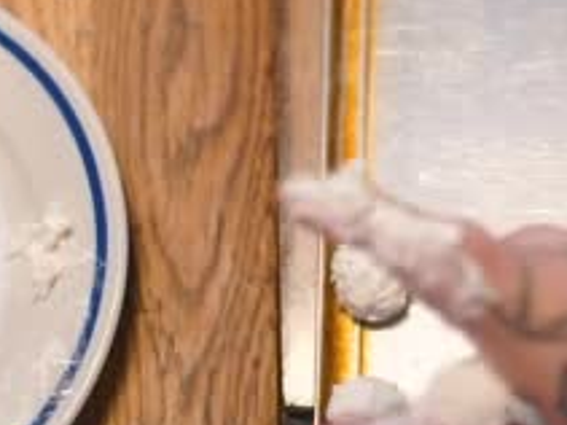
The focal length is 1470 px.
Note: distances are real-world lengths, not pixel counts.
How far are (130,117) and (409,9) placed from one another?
15cm

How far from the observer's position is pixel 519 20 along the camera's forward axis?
0.74 metres

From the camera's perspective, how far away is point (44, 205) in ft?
2.24

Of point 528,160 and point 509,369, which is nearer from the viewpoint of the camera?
point 509,369

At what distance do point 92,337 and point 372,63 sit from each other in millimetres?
200

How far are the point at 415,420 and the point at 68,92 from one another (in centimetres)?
27

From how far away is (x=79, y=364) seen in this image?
25.8 inches

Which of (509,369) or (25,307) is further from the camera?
(25,307)

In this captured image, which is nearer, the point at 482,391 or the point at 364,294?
the point at 482,391

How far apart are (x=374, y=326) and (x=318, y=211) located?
0.27 m

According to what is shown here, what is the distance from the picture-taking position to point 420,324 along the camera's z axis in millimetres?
711

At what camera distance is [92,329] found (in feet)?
2.15

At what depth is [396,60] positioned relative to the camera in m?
0.74

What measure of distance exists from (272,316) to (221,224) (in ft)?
0.17

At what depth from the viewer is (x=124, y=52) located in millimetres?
747

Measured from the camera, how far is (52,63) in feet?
2.25

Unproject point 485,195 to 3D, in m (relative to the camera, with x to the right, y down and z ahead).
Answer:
(0.10, -0.01, 0.72)

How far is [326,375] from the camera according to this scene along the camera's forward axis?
27.8 inches

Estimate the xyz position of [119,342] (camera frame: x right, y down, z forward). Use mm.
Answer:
(-79, 63, 712)

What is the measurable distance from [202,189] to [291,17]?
4.2 inches

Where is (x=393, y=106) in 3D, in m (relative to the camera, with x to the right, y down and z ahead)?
(0.05, -0.05, 0.73)
